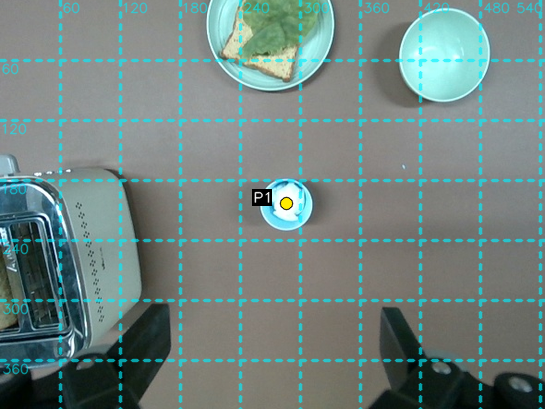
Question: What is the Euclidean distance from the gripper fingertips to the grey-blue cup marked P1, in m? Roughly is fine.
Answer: About 0.42m from the grey-blue cup marked P1.

